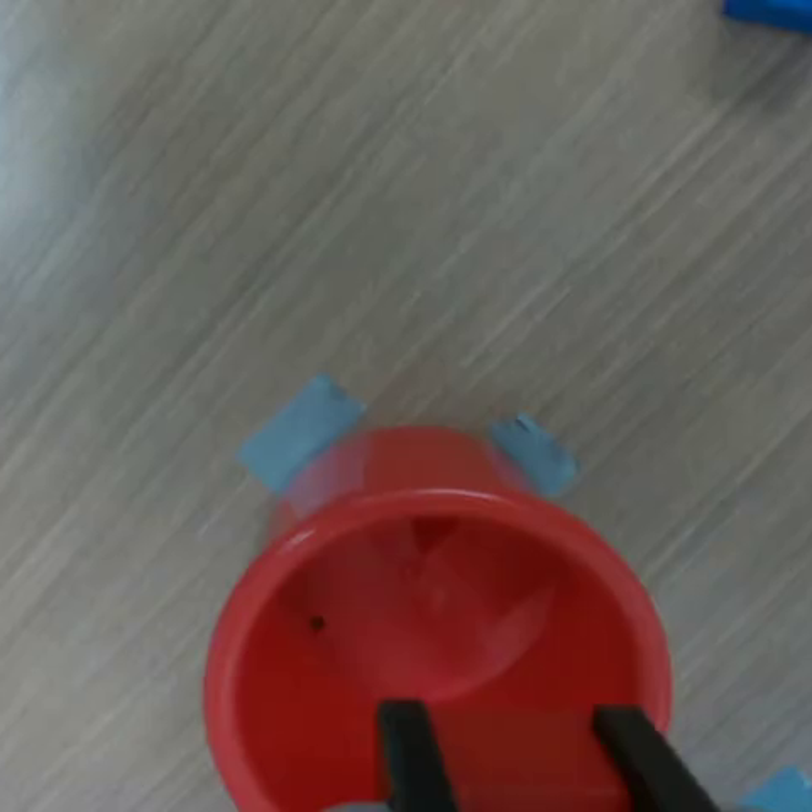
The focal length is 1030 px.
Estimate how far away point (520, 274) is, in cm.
26.1
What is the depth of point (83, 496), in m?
0.280
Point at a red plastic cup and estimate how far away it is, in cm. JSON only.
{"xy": [413, 574], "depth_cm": 27.5}
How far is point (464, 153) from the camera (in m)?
0.254
